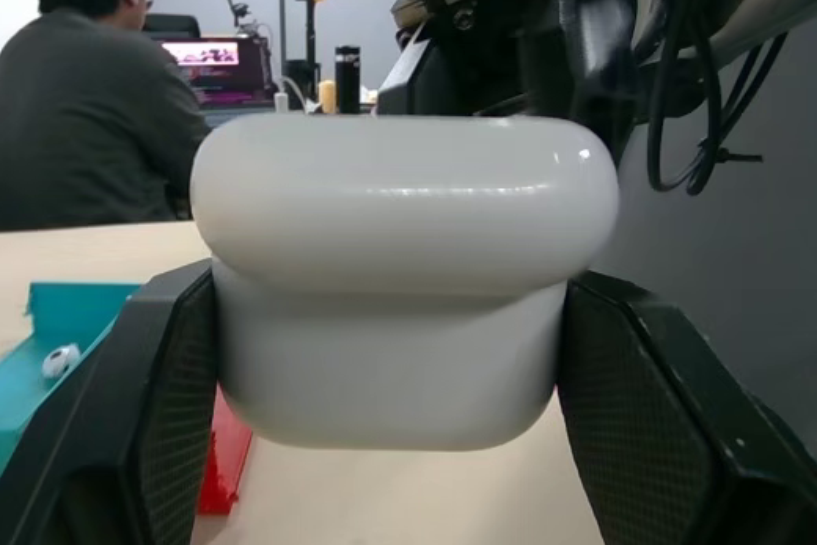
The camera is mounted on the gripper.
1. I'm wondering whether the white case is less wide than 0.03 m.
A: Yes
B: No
B
